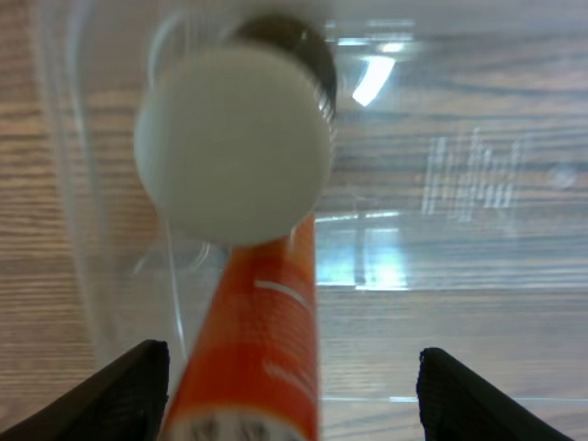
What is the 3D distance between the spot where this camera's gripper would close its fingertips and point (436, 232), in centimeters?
11.6

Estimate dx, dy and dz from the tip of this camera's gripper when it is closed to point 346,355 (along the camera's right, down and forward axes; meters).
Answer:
(0.029, 0.037, 0.114)

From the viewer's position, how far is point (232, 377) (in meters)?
0.06

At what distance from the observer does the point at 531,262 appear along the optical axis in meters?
0.19

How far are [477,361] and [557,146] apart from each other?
0.12 m

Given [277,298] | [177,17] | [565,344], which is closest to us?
[277,298]

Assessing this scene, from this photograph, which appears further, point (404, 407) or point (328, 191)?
point (404, 407)

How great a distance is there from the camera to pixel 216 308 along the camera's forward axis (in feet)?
0.28

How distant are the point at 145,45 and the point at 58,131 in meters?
0.05

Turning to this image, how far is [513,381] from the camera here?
214 millimetres

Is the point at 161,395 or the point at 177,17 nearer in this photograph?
the point at 161,395

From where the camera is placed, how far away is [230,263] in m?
0.10

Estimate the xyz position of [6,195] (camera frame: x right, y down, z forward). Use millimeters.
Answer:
(-132, -12, 181)

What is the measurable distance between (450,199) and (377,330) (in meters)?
0.07

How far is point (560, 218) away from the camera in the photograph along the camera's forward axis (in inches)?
7.16

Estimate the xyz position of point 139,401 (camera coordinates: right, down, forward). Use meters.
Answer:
(-0.031, 0.036, 0.079)

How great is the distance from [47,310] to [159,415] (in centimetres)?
14.7

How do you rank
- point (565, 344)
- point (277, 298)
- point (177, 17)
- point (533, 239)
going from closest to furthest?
point (277, 298) → point (177, 17) → point (533, 239) → point (565, 344)

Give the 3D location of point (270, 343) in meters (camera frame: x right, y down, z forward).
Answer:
(-0.004, 0.022, 0.071)

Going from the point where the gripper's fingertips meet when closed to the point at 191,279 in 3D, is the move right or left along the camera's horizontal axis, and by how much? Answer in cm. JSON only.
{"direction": "left", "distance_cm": 4.9}

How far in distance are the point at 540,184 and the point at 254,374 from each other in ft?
0.55

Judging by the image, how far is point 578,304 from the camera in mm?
197

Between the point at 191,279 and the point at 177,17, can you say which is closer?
the point at 177,17

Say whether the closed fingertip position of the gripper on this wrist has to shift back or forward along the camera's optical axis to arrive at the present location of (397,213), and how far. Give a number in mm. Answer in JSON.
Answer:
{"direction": "forward", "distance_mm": 87}

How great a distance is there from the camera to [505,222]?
7.20 inches

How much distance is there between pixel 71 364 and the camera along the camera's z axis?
8.41 inches

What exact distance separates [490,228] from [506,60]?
0.07 metres
